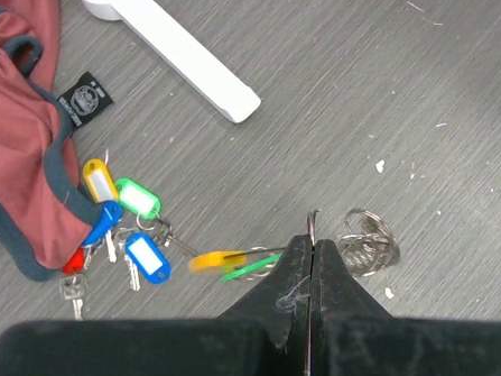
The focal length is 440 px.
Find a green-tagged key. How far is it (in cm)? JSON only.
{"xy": [139, 200], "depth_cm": 37.5}
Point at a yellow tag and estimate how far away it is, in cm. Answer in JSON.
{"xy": [96, 177], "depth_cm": 37.8}
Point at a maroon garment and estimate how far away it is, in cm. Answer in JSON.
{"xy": [7, 124], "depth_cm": 35.3}
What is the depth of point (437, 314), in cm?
35.7
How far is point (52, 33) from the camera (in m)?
0.395
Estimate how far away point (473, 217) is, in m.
0.368
